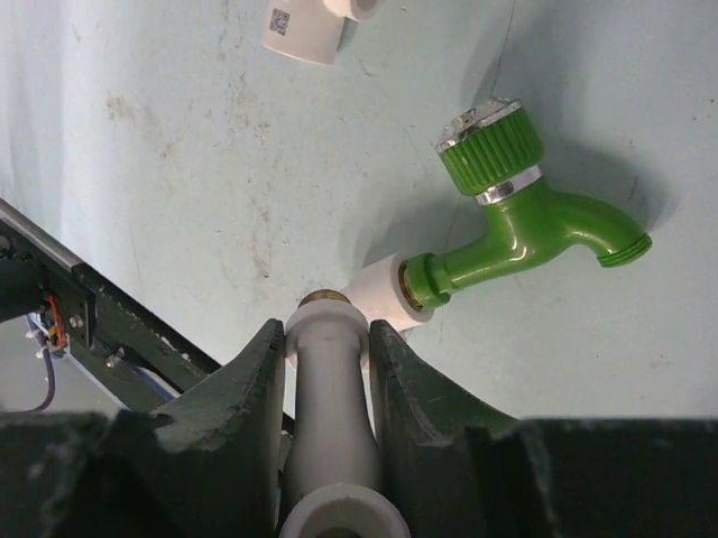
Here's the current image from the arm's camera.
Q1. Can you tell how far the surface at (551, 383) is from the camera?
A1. 24.1 cm

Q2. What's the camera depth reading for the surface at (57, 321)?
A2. 49.8 cm

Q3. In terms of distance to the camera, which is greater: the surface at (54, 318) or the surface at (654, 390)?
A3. the surface at (54, 318)

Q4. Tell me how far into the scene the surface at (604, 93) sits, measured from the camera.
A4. 19.5 cm

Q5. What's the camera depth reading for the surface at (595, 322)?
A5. 22.2 cm

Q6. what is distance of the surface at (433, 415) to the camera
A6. 7.6 cm

